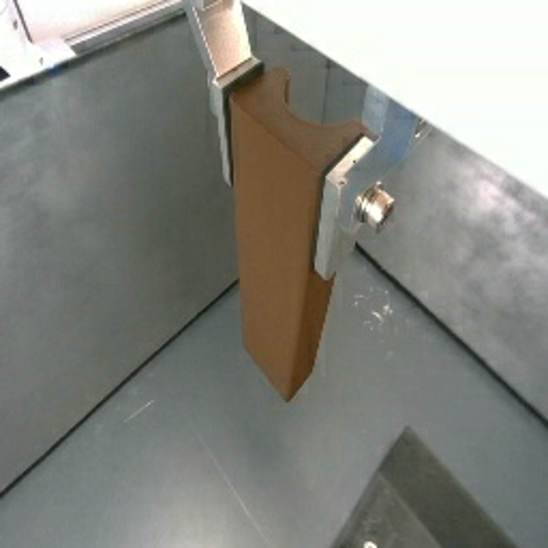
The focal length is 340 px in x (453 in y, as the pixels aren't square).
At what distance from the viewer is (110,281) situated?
312 mm

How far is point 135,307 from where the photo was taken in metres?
0.325

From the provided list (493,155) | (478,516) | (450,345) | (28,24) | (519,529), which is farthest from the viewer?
(28,24)

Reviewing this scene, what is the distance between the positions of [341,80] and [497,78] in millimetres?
410

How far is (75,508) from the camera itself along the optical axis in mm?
277

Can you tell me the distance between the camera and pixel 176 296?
1.138 ft

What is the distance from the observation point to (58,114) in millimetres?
285

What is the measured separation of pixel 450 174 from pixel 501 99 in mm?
350

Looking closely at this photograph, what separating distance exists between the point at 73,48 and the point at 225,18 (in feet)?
2.272

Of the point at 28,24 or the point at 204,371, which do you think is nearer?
the point at 204,371

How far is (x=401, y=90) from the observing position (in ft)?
0.244

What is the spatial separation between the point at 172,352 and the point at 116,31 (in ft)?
2.000

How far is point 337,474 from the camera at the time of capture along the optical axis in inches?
11.76

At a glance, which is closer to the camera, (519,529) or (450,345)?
(519,529)

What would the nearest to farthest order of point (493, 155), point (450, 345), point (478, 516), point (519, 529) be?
point (493, 155) < point (478, 516) < point (519, 529) < point (450, 345)

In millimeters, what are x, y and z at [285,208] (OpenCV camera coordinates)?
(7, -19, 129)

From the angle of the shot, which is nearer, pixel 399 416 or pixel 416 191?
pixel 399 416

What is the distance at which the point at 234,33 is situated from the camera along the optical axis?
127mm

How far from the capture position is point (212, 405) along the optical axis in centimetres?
32.3

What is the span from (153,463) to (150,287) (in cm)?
12.3

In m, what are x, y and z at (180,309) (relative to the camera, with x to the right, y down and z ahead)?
(-0.091, 0.028, 0.350)

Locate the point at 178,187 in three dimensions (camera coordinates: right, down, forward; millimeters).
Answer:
(-91, -67, 343)

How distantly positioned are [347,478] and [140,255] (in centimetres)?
24.9
